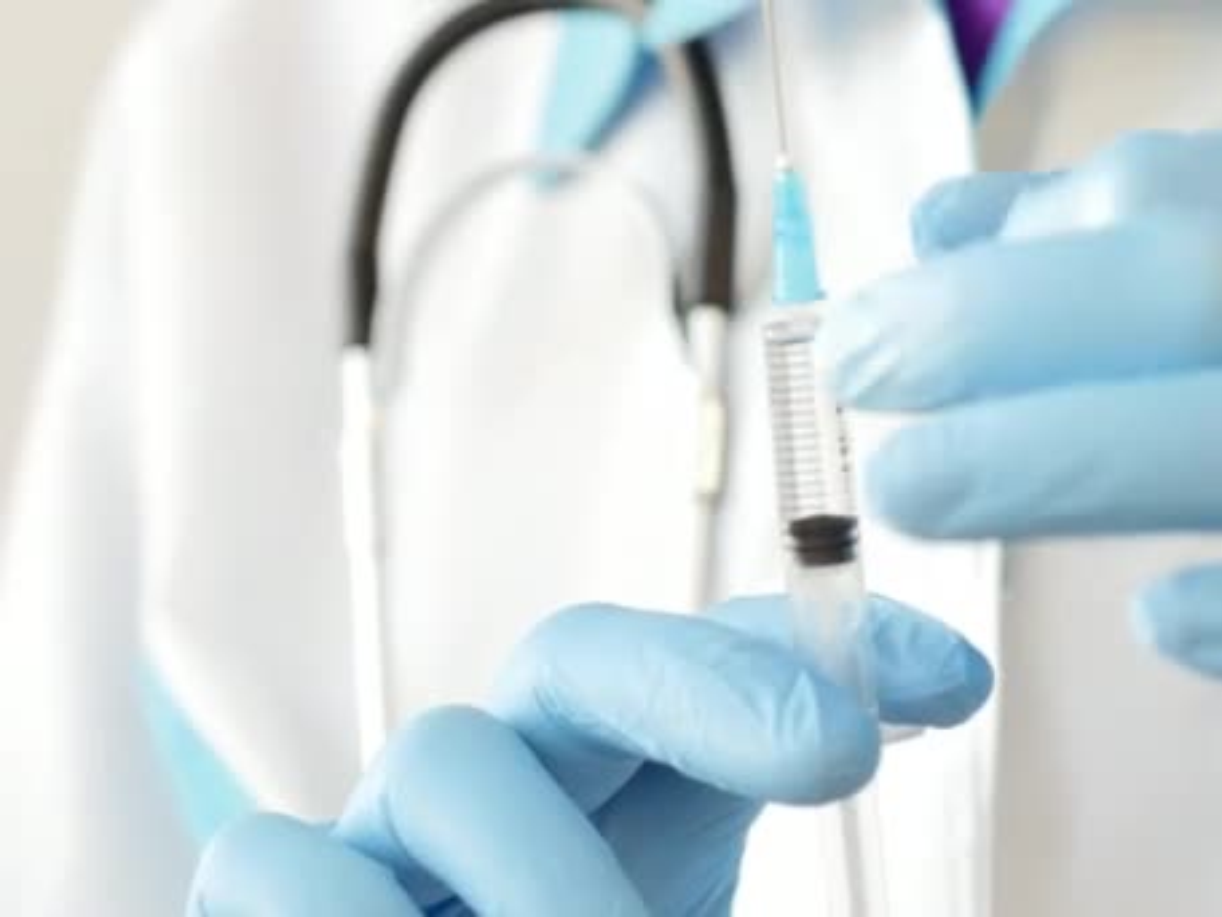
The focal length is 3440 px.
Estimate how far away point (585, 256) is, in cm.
62.5
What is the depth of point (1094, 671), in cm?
57.8
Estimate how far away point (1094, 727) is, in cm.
57.7
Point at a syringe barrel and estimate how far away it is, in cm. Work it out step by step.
Pixel: (818, 505)
Endpoints: (786, 307), (866, 703)
Span in pixels = √((866 - 786)² + (703 - 307)²) = 404 px
Actual span ≈ 5.5 cm
Depth = focal length × actual span / span in pixels = 3440 × 5.5 / 404 = 46.8 cm
